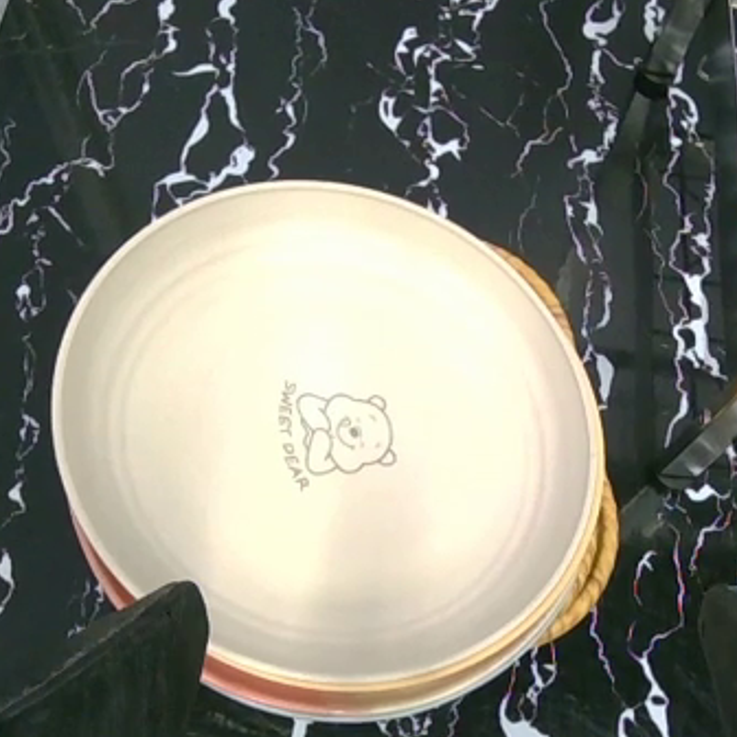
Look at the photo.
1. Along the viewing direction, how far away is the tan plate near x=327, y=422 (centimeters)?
33.2cm
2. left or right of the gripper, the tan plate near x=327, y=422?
left
